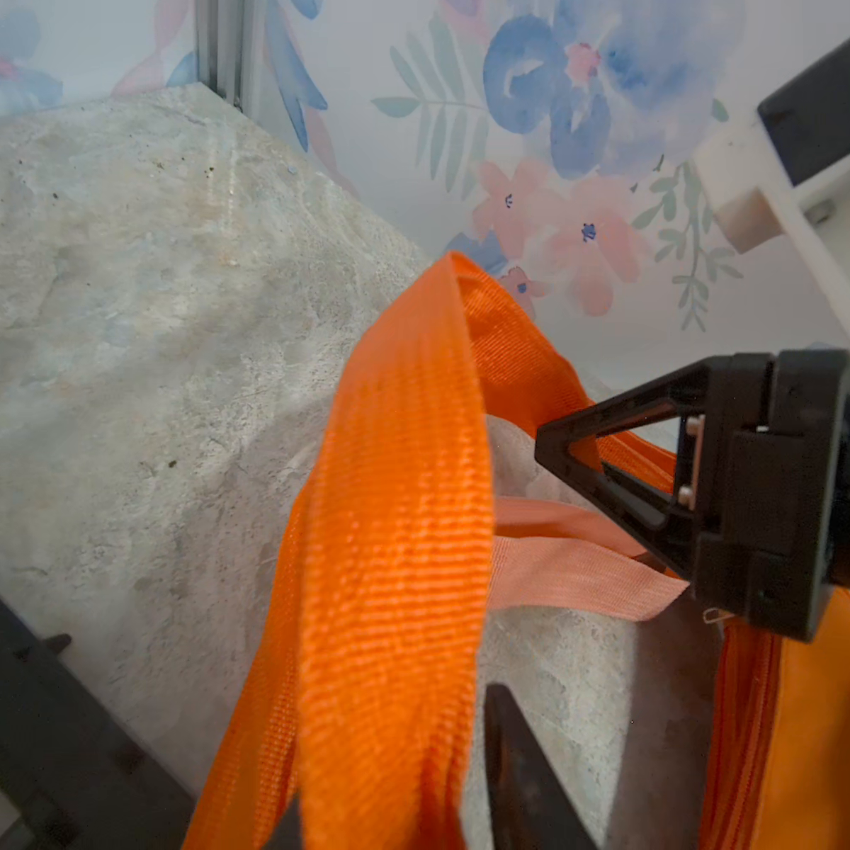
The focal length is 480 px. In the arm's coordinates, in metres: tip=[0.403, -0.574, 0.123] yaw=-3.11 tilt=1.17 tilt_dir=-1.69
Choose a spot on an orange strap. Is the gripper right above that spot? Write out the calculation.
Orange strap: at (353, 718)
Going straight down, the gripper lands at: (332, 764)
Error right in the picture ≈ -0.021 m, after correcting for the viewing angle (in raw pixels, the point is right of the landing spot)
Error up in the picture ≈ -0.008 m, after correcting for the viewing angle (in raw pixels, the point is above the landing spot)
Picture right, in the arm's axes = (cos(yaw), sin(yaw)) = (cos(-3.11), sin(-3.11)) = (-1.000, -0.032)
Picture up, in the arm's axes = (-sin(yaw), cos(yaw)) = (0.032, -1.000)
Move = error right × picture right + error up × picture up = -0.021 × (-1.000, -0.032) + (-0.008) × (0.032, -1.000) = (0.021, 0.009) m
New position = tip + move = (0.403, -0.574) + (0.021, 0.009) = (0.424, -0.565) m
Length of the move = √(0.021² + 0.009²) = 0.023 m
Lined up (within 0.02 m)? 0.023 ≥ 0.02, so no
